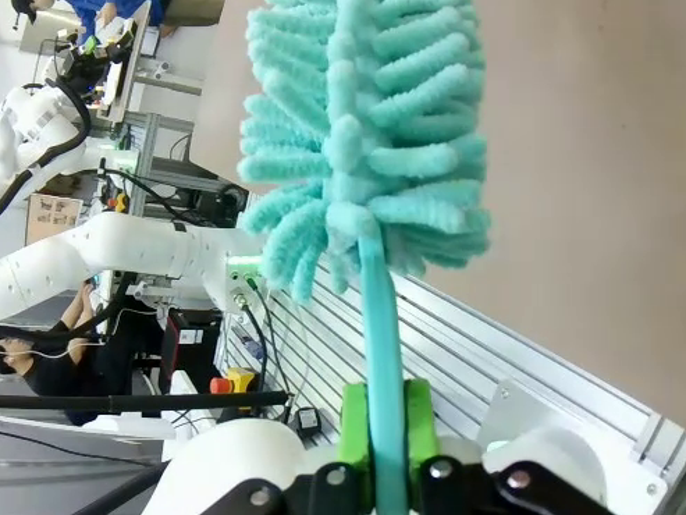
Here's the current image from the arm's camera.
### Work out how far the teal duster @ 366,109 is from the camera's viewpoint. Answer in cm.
13.6 cm

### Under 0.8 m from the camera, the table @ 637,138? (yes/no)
Yes

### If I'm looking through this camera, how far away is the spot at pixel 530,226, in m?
0.403 m

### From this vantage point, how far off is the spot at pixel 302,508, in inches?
3.8 in

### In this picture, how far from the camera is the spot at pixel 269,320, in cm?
100.6 cm

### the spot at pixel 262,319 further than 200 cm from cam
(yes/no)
No

